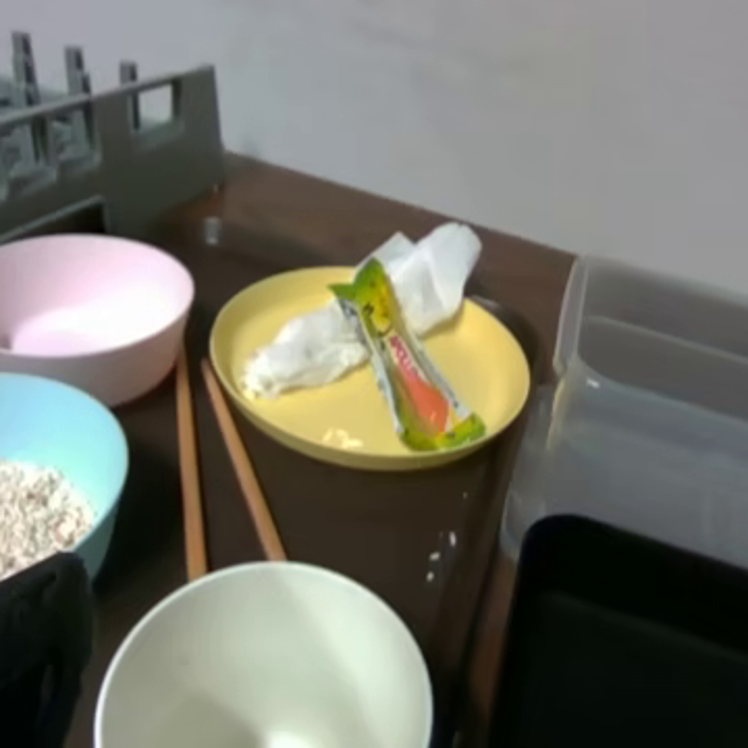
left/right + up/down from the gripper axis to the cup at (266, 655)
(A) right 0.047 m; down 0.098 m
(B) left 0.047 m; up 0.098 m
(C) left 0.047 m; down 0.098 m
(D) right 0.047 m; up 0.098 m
C
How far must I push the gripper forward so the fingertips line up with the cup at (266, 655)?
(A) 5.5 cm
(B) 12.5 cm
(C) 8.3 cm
C
